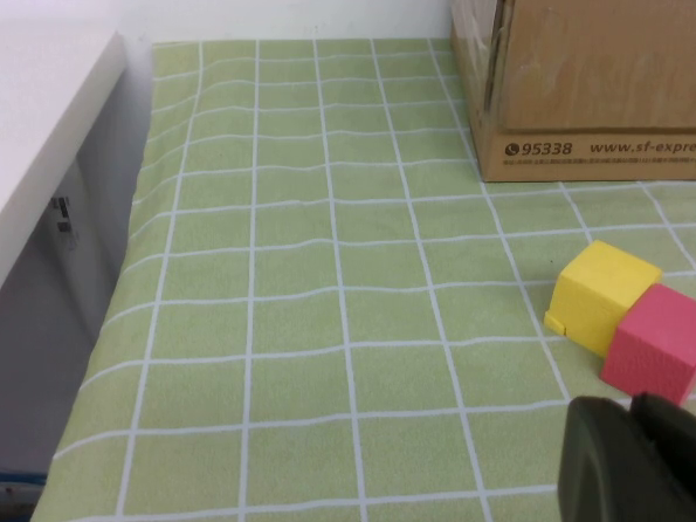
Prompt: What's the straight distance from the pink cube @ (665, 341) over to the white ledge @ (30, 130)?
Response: 16.1 in

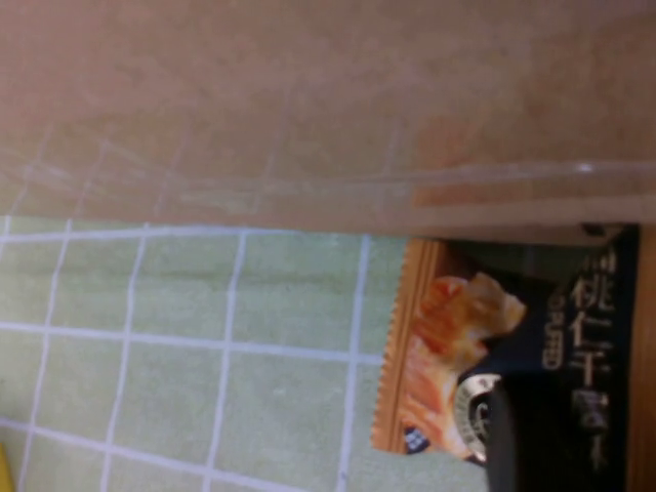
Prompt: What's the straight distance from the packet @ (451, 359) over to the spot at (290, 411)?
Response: 2.7 in

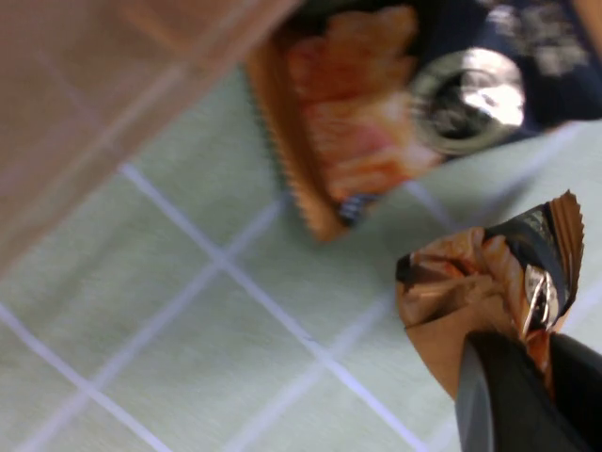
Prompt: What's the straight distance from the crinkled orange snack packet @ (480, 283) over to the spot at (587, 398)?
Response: 1.3 in

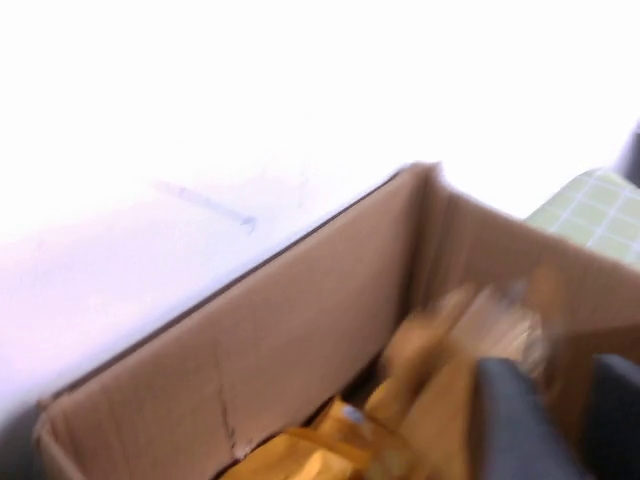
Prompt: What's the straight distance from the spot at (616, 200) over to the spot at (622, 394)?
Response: 30.5 in

